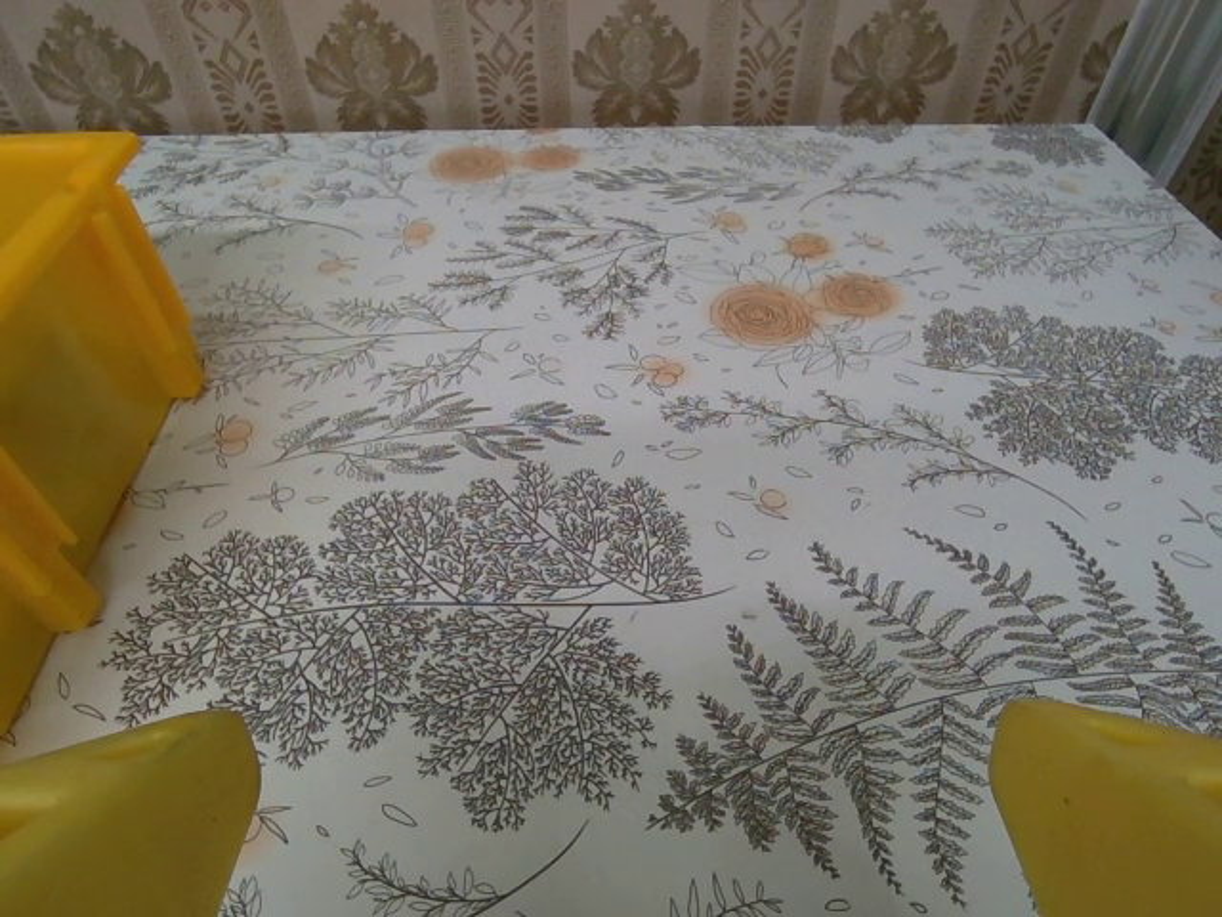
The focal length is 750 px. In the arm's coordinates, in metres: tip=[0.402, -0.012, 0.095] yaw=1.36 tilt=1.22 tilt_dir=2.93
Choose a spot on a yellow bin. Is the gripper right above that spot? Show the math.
Yellow bin: at (96, 325)
Where the gripper would land: (627, 915)
Offset right in the picture ≈ -0.146 m
Offset up in the picture ≈ 0.134 m
Picture right, in the arm's axes = (cos(yaw), sin(yaw)) = (cos(1.36), sin(1.36)) = (0.209, 0.978)
Picture up, in the arm's axes = (-sin(yaw), cos(yaw)) = (-0.978, 0.209)
Move = offset right × picture right + offset up × picture up = -0.146 × (0.209, 0.978) + 0.134 × (-0.978, 0.209) = (-0.162, -0.115) m
Target = tip + move = (0.402, -0.012) + (-0.162, -0.115) = (0.240, -0.127) m
Distance to move = √((-0.162)² + (-0.115)²) = 0.199 m
Lined up (within 0.02 m)? 0.199 ≥ 0.02, so no
